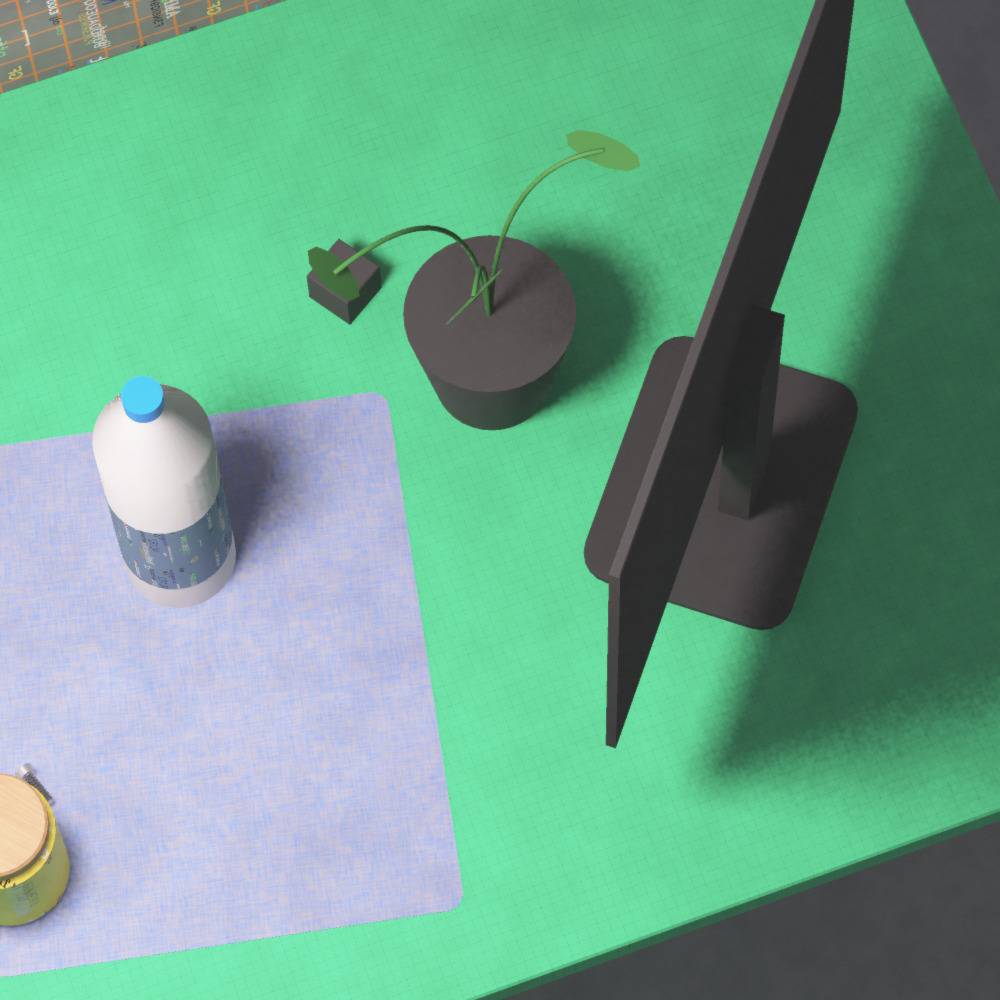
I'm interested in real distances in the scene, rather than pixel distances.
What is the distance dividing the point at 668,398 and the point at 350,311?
0.263 meters

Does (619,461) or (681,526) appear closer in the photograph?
(681,526)

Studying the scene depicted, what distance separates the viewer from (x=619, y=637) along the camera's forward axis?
286.4 centimetres

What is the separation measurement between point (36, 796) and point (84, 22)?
0.681 m

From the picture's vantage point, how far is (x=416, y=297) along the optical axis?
322.6cm

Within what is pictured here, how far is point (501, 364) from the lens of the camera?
3203 mm

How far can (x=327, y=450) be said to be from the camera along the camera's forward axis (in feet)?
10.854

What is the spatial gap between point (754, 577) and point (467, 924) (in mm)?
356

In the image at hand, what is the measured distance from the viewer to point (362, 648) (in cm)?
324.4

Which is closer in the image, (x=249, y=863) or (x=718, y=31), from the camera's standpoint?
(x=249, y=863)

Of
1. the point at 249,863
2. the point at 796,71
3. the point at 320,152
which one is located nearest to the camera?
the point at 796,71

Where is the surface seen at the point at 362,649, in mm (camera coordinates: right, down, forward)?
(-107, 116, 3243)

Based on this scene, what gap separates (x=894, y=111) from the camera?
3416 mm

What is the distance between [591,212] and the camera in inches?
133.29

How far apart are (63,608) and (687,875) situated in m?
0.532

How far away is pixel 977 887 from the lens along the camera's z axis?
13.568ft

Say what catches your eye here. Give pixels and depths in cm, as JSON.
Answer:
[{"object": "bottle", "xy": [165, 493], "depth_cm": 304.7}, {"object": "bolt", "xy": [32, 780], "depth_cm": 319.5}]

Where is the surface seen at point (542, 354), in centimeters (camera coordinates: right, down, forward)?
(3.3, -11.2, 320.6)
